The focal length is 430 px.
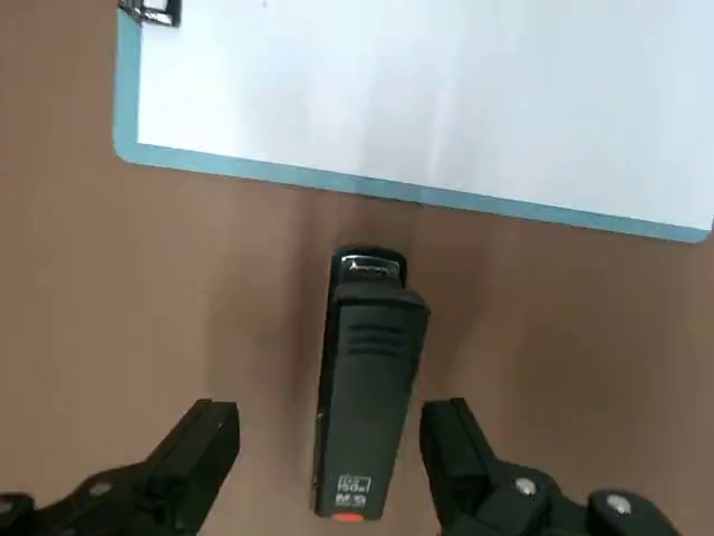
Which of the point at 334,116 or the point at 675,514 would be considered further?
the point at 675,514

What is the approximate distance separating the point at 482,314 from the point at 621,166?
10.4 cm

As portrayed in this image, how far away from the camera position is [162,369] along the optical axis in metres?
0.231

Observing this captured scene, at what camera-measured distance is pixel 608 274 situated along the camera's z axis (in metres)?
0.231

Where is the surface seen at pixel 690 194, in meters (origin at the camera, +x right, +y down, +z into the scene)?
(0.173, -0.041, 0.224)

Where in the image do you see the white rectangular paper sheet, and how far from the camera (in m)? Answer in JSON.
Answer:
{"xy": [445, 89], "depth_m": 0.210}

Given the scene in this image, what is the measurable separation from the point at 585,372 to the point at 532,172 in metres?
0.116

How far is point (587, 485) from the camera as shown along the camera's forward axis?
0.253 m

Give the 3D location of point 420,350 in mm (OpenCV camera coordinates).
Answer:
(20, 26, 147)

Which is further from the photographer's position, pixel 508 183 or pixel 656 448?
pixel 656 448

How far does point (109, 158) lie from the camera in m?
0.211

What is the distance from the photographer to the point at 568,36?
0.208 metres

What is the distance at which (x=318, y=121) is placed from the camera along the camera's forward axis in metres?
0.210

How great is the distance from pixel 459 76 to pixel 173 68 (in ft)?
0.449

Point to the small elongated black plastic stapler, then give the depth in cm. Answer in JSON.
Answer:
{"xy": [367, 386], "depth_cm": 15.5}

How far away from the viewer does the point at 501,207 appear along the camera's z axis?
222 mm

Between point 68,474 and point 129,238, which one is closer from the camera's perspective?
point 129,238

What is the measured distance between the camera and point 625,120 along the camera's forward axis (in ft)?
0.710

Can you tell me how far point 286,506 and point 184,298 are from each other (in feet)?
0.437
